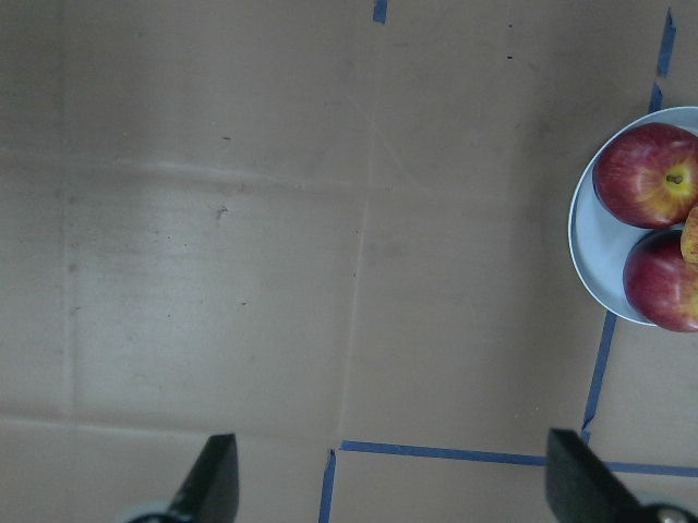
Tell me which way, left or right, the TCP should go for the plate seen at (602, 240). Right
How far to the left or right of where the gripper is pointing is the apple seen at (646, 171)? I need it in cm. Right: 19.6 cm
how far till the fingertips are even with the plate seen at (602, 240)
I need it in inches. 11.0 in
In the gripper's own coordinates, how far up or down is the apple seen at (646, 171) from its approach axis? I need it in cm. Up: 10.4 cm
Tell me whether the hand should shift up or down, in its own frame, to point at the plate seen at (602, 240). Up
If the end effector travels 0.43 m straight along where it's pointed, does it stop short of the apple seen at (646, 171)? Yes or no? No
